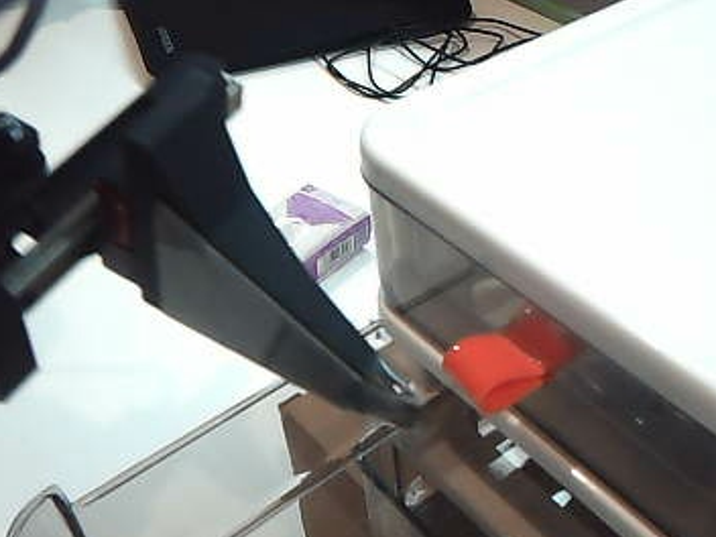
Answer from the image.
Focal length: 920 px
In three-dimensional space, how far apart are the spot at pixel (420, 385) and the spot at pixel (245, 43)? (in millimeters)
Approximately 580mm.

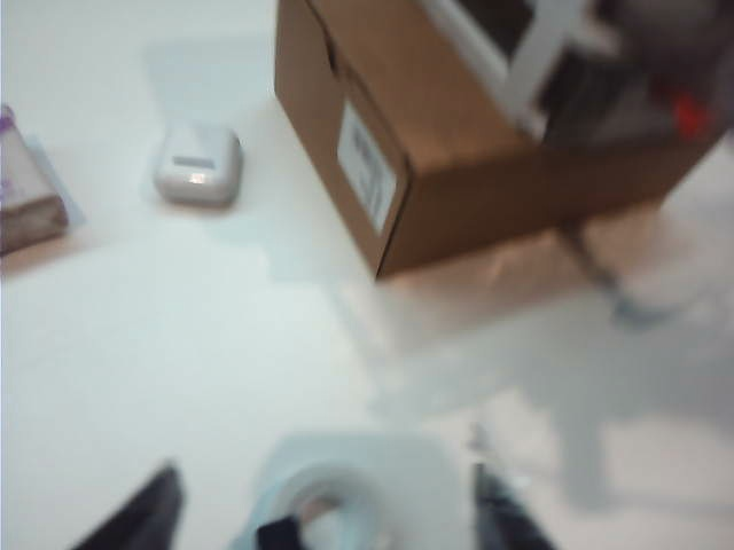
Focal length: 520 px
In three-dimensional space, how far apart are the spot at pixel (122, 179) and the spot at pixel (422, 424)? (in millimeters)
Approximately 213mm.

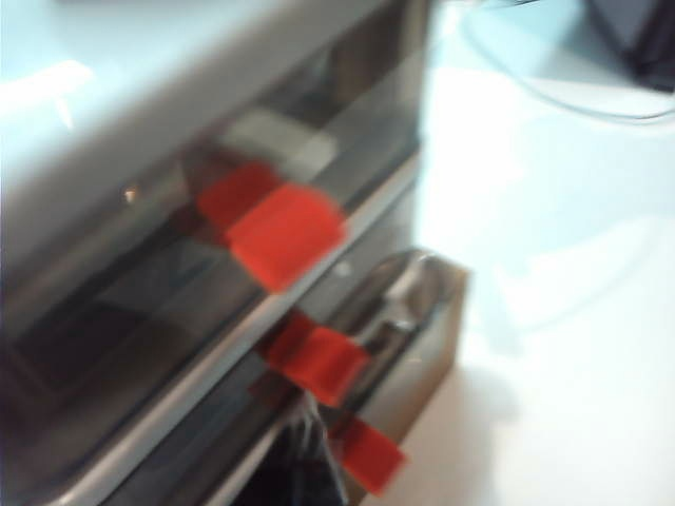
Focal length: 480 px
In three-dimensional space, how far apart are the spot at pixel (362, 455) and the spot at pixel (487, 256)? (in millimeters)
Approximately 221mm.

